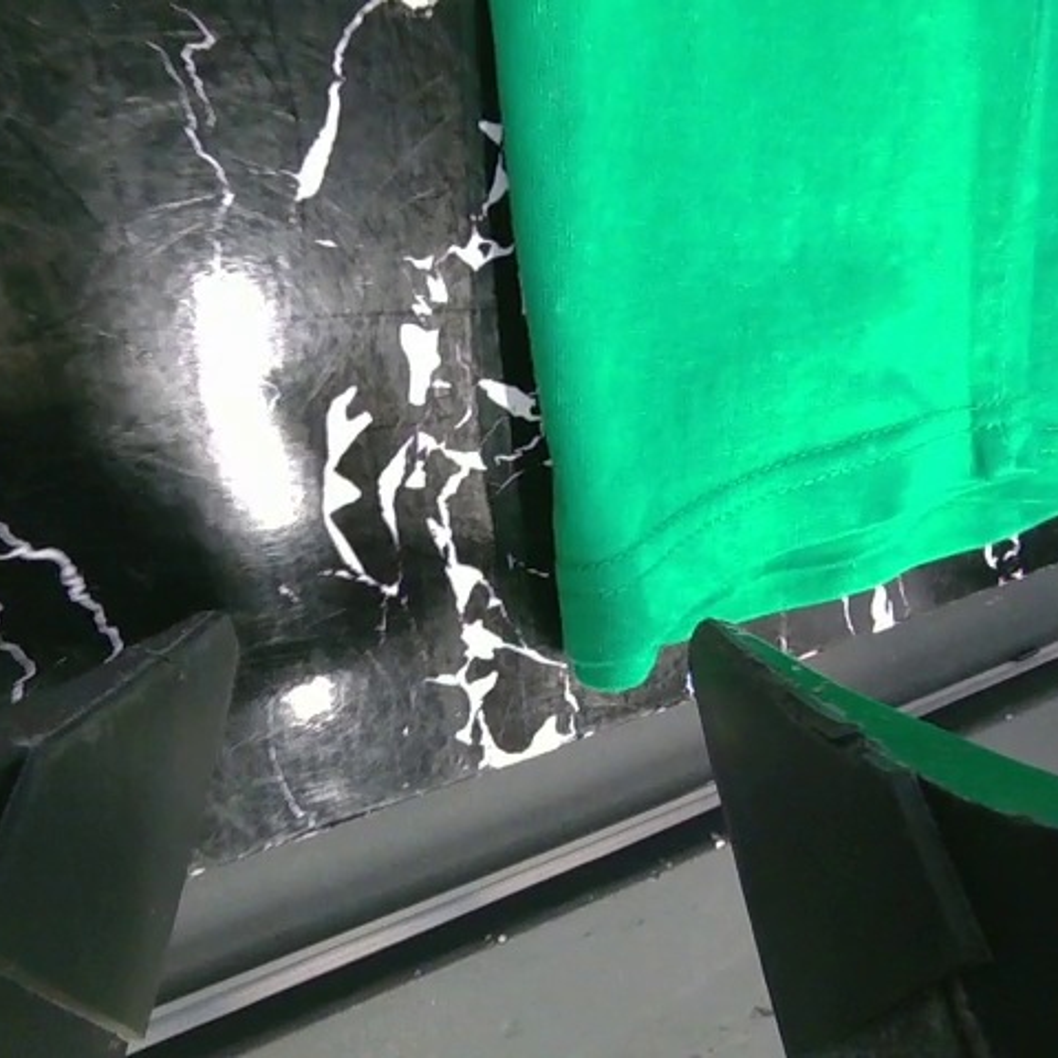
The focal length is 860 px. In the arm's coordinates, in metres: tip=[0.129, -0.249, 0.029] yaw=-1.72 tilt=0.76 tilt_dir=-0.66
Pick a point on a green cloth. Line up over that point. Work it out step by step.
Green cloth: pixel (849, 243)
Spot straight below the gripper: (416, 613)
Gap right in the picture: about 0.091 m
Gap up in the picture: about 0.072 m
Picture right, in the arm's axes = (cos(yaw), sin(yaw)) = (cos(-1.72), sin(-1.72)) = (-0.149, -0.989)
Picture up, in the arm's axes = (-sin(yaw), cos(yaw)) = (0.989, -0.149)
Move = gap right * picture right + gap up * picture up = 0.091 * (-0.149, -0.989) + 0.072 * (0.989, -0.149) = (0.058, -0.101) m
New position = tip + move = (0.129, -0.249) + (0.058, -0.101) = (0.187, -0.350) m
Length of the move = sqrt(0.058^2 + (-0.101)^2) = 0.116 m
Lined up already (within 0.02 m)? 0.116 >= 0.02, so no
